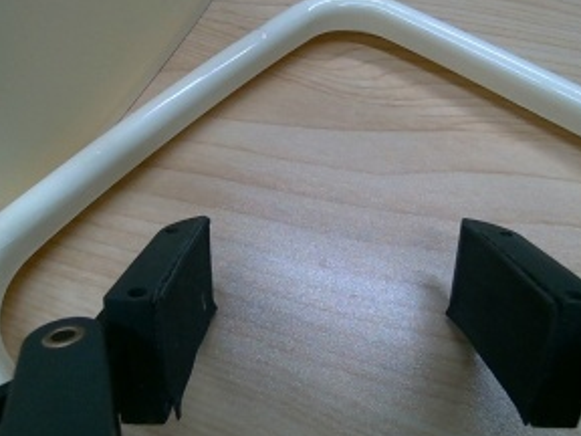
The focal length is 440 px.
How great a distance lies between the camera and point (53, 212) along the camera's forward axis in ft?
0.366

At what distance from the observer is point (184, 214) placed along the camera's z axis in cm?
12.0

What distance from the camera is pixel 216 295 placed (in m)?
0.108

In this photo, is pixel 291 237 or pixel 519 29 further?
pixel 519 29

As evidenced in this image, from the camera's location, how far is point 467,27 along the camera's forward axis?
0.531ft

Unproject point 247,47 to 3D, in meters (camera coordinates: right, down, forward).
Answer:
(-0.014, -0.054, 0.139)

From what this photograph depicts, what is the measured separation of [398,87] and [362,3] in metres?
0.031

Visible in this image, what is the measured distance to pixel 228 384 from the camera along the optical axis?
98mm

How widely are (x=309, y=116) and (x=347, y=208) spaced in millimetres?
36

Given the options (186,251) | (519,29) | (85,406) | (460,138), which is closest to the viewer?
(85,406)

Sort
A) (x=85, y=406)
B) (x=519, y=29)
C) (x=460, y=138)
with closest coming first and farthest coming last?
(x=85, y=406)
(x=460, y=138)
(x=519, y=29)

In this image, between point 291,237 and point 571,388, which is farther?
point 291,237

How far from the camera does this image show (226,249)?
0.115 metres

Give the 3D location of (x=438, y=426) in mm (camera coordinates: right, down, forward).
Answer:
(32, 45, 93)

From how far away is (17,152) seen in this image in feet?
0.360

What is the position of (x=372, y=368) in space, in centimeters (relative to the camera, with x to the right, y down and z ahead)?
(1.9, 3.4, 9.9)

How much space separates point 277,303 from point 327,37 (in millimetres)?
102

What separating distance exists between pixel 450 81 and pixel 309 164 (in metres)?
0.060

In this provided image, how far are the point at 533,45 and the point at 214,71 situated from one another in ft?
0.377

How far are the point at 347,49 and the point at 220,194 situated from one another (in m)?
0.073

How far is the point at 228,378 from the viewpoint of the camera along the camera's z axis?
9.8 centimetres

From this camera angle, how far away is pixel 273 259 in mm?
114

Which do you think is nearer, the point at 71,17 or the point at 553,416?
the point at 553,416
